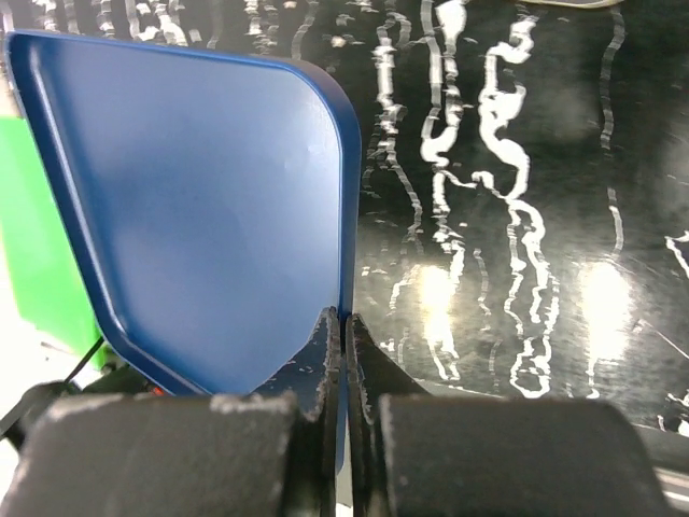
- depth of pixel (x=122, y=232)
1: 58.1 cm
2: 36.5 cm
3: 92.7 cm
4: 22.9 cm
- 4
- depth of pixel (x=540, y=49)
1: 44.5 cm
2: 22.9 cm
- 2
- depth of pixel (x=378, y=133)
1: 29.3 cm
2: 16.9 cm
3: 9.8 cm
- 1
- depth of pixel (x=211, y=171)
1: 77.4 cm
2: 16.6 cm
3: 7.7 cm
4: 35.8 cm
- 2
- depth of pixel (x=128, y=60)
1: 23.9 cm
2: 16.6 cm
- 2
